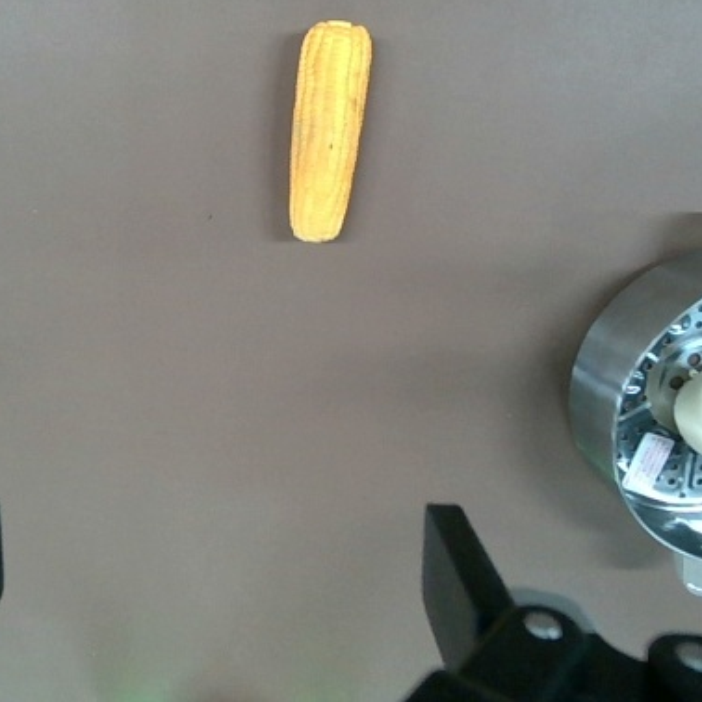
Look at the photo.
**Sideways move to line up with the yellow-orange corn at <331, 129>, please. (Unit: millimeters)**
Right by 59 millimeters.

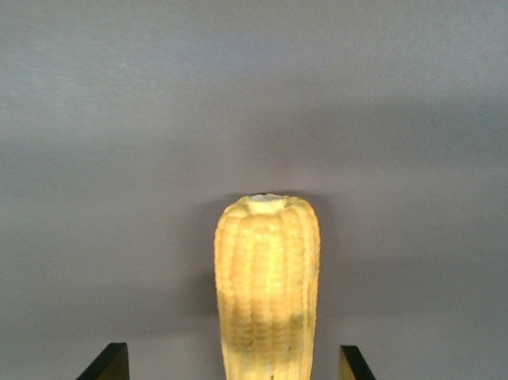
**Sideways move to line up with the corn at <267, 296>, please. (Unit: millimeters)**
Right by 14 millimeters.

